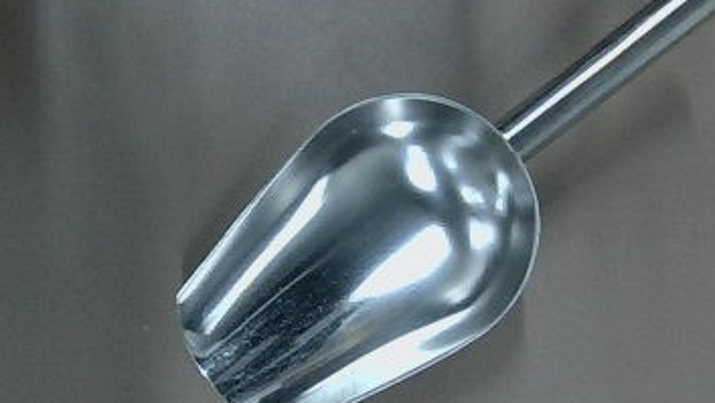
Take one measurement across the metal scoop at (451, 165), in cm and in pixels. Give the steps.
Actual size ≈ 7.9 cm
Endpoints: (383, 98), (535, 249)
Size in the image = √((535 − 383)² + (249 − 98)²) = 214 px
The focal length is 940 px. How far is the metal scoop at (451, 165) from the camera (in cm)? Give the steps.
Distance = focal length × actual size / size in the image = 940 × 7.9 / 214 = 34.7 cm
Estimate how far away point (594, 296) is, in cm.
38.3
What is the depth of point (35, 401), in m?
0.383
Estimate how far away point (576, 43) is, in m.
0.387
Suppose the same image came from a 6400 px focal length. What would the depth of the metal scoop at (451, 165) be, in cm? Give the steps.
Distance = focal length × actual size / size in the image = 6400 × 7.9 / 214 = 236.3 cm
